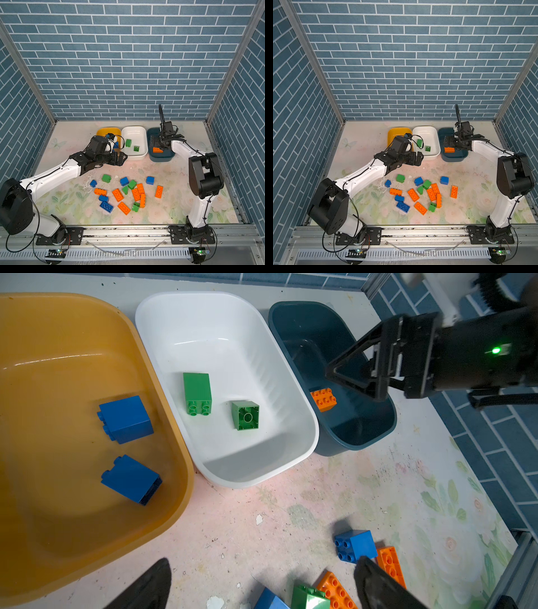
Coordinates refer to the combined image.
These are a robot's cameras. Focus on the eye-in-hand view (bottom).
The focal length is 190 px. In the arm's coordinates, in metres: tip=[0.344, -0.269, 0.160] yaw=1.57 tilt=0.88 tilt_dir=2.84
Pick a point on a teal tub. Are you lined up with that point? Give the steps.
Teal tub: pixel (302, 322)
Where the gripper would land if lowered straight down: (217, 547)
Error right in the image: about 0.118 m
Error up in the image: about 0.342 m
Image right, in the arm's axes = (cos(yaw), sin(yaw)) = (cos(1.57), sin(1.57)) = (0.001, 1.000)
Image up, in the arm's axes = (-sin(yaw), cos(yaw)) = (-1.000, 0.001)
Move = error right * image right + error up * image up = 0.118 * (0.001, 1.000) + 0.342 * (-1.000, 0.001) = (-0.342, 0.118) m
Goal = tip + move = (0.344, -0.269) + (-0.342, 0.118) = (0.002, -0.151) m
Distance to move = sqrt((-0.342)^2 + 0.118^2) = 0.362 m
Lined up (within 0.02 m)? 0.362 >= 0.02, so no
